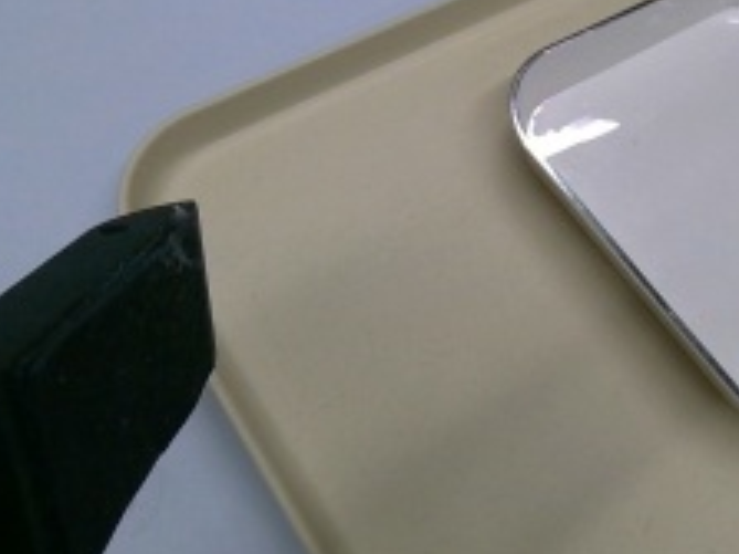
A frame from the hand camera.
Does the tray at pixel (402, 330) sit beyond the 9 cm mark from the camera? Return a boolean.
true
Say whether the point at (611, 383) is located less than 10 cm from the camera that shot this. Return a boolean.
false
